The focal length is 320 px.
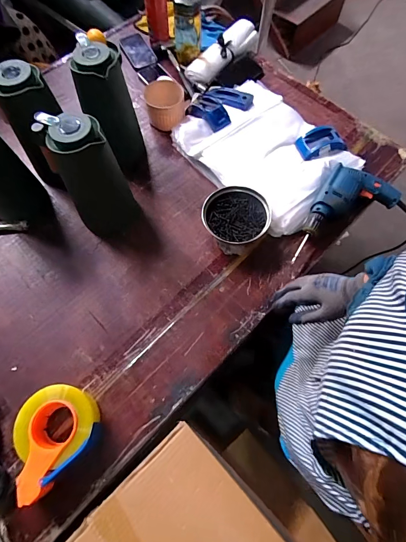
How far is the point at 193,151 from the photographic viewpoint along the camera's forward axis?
820mm

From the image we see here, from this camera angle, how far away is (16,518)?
54.1 cm

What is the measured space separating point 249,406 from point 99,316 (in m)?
0.76

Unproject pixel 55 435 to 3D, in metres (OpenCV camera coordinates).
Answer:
(-0.273, 0.303, 0.586)

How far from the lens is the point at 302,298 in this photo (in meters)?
0.55

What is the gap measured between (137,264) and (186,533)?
505 mm

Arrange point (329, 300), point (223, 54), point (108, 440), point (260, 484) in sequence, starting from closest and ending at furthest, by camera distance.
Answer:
point (329, 300) → point (108, 440) → point (260, 484) → point (223, 54)

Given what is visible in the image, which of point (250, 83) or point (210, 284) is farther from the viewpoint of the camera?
point (250, 83)

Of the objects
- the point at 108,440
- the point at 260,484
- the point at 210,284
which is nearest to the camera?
the point at 108,440

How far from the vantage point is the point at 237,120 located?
2.835 ft

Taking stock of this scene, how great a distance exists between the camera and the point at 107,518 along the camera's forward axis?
520 mm

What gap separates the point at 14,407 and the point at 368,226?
1.47 m

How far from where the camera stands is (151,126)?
88.4 centimetres

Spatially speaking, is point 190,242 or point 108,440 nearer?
point 108,440

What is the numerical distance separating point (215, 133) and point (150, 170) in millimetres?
200

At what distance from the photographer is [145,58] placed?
1.00 metres

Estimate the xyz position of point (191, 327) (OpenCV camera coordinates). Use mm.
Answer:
(-25, 118, 668)

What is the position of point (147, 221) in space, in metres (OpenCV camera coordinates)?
(-0.136, -0.120, 0.775)

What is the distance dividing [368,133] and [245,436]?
914mm

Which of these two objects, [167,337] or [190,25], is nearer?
[167,337]

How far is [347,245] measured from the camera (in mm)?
1466

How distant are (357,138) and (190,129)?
0.47 metres

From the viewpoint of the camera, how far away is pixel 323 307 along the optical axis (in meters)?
0.52
